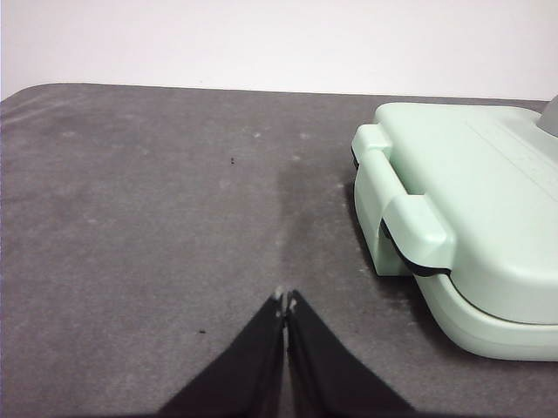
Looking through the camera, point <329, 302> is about 28.1 centimeters away.
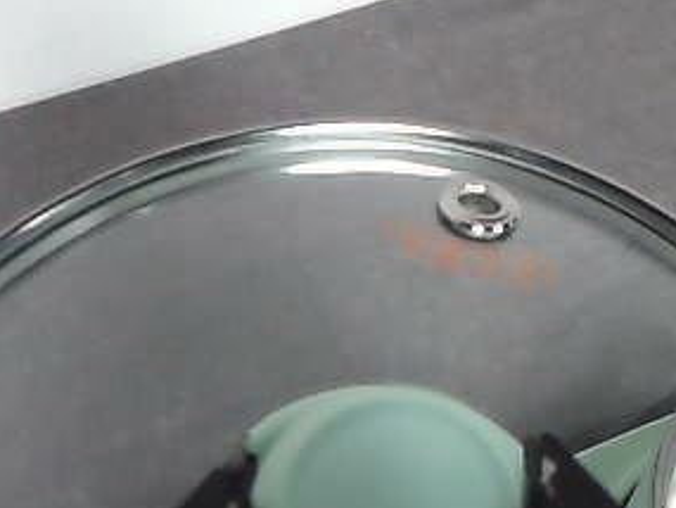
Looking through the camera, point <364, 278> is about 17.4 centimeters away.
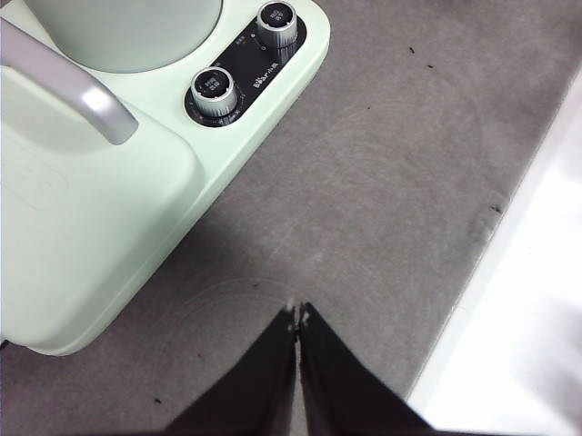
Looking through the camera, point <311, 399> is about 10.1 centimeters away.
